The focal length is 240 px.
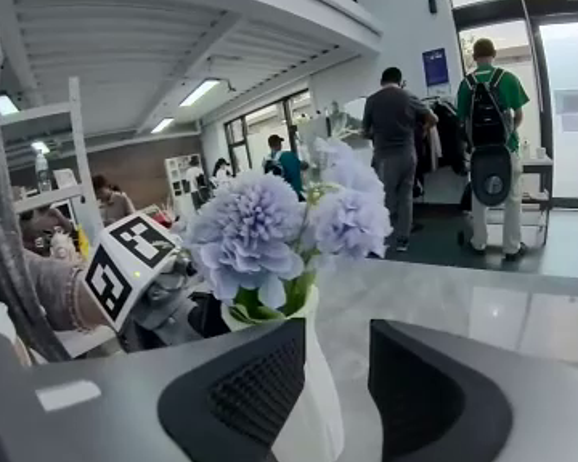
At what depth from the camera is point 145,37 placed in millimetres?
1947

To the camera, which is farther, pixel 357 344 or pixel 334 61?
pixel 334 61

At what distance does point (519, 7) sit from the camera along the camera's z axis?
1.27 m

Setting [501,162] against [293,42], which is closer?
[501,162]

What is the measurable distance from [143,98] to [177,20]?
7.581 ft

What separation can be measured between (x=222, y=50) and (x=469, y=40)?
317.5 cm

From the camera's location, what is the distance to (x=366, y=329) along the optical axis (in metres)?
0.45

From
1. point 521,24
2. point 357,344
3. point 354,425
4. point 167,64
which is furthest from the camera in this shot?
point 167,64

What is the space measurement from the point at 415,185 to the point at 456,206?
2.769 feet

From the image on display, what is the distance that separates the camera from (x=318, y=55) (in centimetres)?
322.6

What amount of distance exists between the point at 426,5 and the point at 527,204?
288.9cm

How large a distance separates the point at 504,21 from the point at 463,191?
2245 mm

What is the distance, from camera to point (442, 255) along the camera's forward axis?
1879mm

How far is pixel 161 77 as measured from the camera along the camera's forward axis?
3038 mm

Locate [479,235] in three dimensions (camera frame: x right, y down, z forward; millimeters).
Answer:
(1581, 73, 1653)

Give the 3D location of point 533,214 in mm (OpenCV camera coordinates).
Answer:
(2652, -110, 1831)

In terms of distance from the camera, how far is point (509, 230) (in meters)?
1.43

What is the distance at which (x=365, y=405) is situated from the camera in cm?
30.4

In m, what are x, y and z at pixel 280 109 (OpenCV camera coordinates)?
(-0.242, -2.401, 4.528)

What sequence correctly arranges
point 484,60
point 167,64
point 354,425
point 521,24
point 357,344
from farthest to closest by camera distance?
point 167,64, point 521,24, point 484,60, point 357,344, point 354,425

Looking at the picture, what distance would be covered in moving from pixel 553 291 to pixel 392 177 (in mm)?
1818

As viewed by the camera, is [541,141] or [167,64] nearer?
[541,141]

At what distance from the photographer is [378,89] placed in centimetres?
285.2
